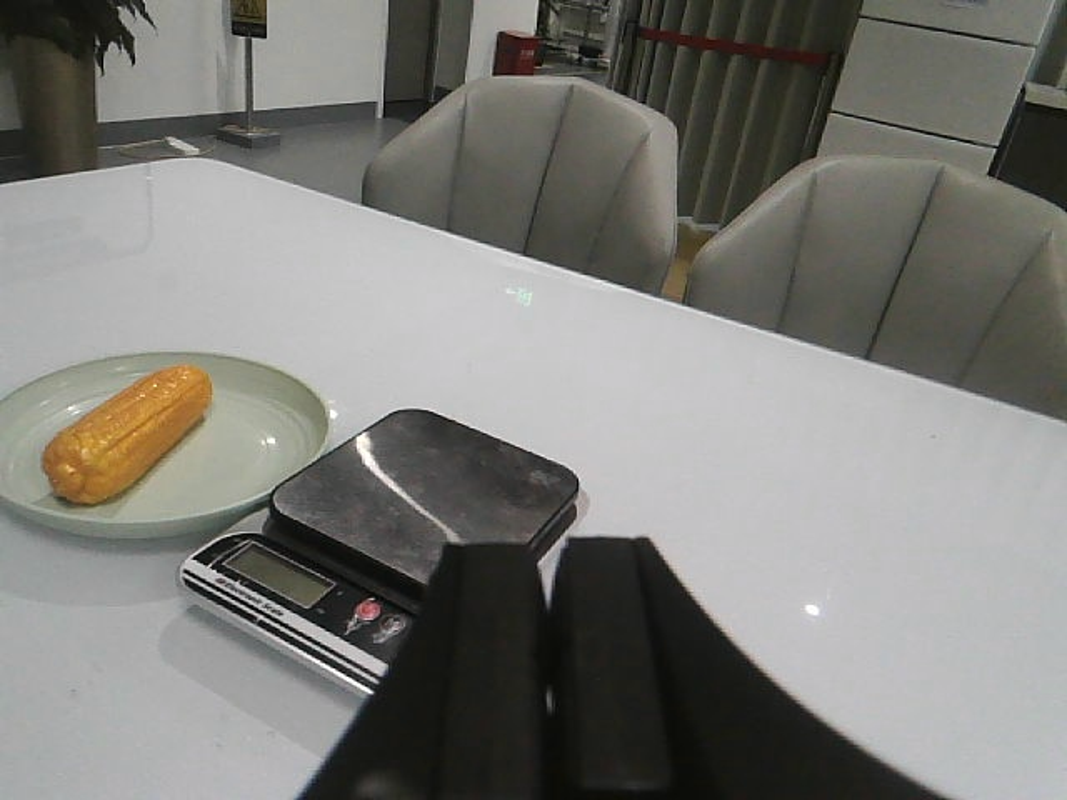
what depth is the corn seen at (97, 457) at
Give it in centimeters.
I'd say 44.0 cm.
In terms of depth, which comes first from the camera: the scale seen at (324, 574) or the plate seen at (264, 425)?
The scale, I think.
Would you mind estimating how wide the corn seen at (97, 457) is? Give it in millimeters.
My estimate is 45 mm.
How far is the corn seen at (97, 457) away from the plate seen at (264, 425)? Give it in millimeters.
That's roughly 123 mm.
